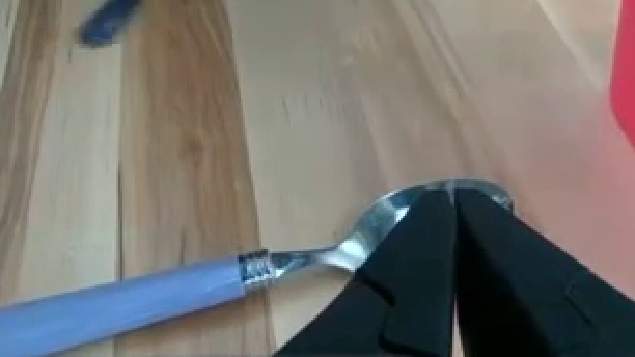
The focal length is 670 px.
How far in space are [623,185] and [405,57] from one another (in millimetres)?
98

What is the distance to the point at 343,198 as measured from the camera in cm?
22.8

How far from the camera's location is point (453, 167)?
23.3cm

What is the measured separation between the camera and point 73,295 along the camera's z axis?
0.677 feet

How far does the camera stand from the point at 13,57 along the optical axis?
0.918 ft

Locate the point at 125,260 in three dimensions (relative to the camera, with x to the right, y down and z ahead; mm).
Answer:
(-58, 24, 218)

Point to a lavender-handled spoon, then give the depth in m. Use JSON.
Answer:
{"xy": [160, 304], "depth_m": 0.201}

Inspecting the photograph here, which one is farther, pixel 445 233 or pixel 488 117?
pixel 488 117

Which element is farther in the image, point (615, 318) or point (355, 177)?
point (355, 177)

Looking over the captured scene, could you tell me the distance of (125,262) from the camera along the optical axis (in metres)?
0.218

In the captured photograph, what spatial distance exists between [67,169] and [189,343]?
82 millimetres

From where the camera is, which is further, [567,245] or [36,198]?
[36,198]

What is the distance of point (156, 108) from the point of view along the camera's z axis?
10.15 inches

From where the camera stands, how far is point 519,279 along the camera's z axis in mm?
72

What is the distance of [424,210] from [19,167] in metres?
0.190

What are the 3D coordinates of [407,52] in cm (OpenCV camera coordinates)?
(3.7, -5.1, 27.0)

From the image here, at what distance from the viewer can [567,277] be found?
72 millimetres
